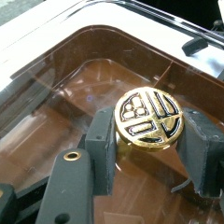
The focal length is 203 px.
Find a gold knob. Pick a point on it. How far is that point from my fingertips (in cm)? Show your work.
Where the fingertips would meet: at (147, 125), depth ≈ 11.4 cm
Gold knob: at (148, 117), depth ≈ 9.6 cm
Forward = object depth - fingertip depth = 9.6 - 11.4 = -1.8 cm
Right of the fingertips ≈ -0.1 cm
Down from the fingertips ≈ -0.5 cm
Total distance = √(forward² + right² + down²) = √((-1.8)² + (-0.1)² + (-0.5)²) = 1.9 cm
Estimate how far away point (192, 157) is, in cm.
8.3
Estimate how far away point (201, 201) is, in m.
0.216
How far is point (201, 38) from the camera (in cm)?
33.8
